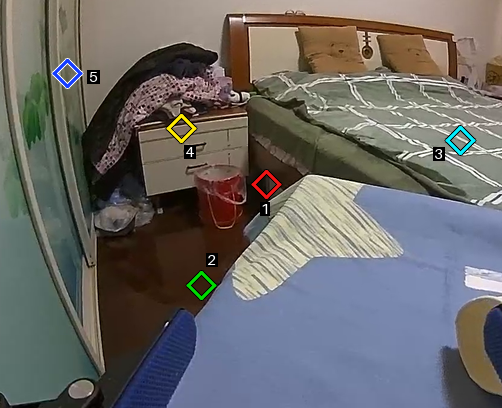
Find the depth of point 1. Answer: Approx. 1.93m
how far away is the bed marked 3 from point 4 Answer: Approx. 1.28m
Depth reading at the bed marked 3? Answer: Approx. 1.24m
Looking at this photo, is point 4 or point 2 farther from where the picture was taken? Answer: Point 4
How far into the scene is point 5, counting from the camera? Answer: Approx. 1.48m
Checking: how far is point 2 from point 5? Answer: Approx. 1.12m
